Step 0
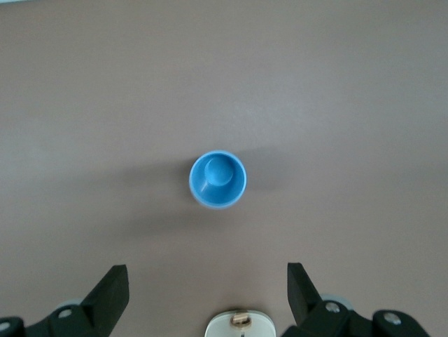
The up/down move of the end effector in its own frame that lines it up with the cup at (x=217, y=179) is 0.006 m up.
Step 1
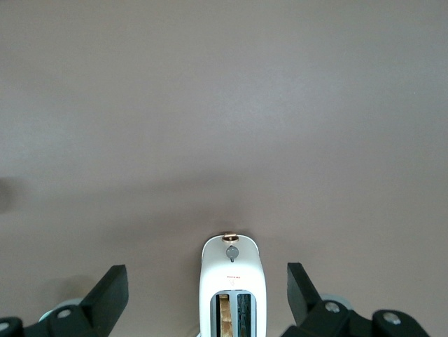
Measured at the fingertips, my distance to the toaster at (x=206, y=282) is 0.419 m.
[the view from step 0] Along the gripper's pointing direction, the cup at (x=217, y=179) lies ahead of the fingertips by 0.318 m.
